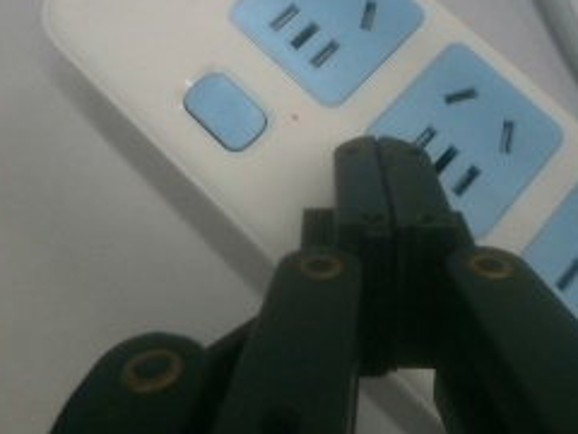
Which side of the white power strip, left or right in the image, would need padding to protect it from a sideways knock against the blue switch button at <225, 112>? right
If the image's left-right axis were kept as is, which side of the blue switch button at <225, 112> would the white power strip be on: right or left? left
